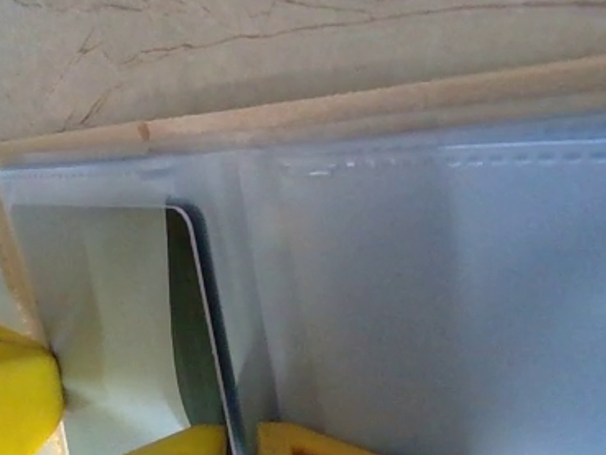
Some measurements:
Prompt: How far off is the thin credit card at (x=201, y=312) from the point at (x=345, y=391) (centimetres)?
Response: About 2.6 cm.

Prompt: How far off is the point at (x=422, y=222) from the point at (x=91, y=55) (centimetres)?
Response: About 6.0 cm.

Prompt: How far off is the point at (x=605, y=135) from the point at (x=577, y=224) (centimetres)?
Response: About 0.9 cm.

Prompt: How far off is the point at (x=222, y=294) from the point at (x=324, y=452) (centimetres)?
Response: About 2.8 cm.

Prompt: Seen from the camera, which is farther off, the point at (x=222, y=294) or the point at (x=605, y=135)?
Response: The point at (x=222, y=294).

